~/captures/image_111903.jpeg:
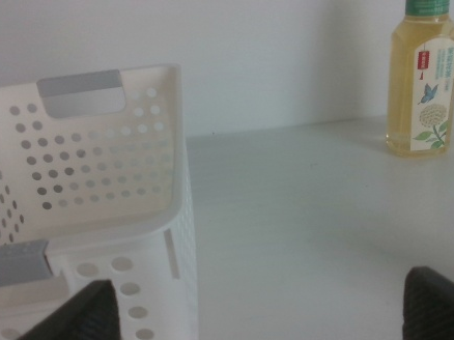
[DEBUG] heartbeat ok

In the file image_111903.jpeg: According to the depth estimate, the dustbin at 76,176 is 46 cm from the camera.
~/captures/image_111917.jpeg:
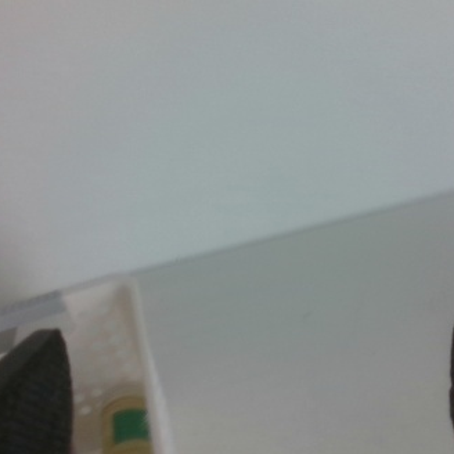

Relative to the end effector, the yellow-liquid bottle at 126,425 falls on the left.
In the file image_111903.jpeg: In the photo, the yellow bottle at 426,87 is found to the right of the gripper.
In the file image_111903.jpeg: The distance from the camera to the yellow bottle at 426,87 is 46 cm.
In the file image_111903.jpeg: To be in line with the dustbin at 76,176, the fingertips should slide 17 cm to the left.
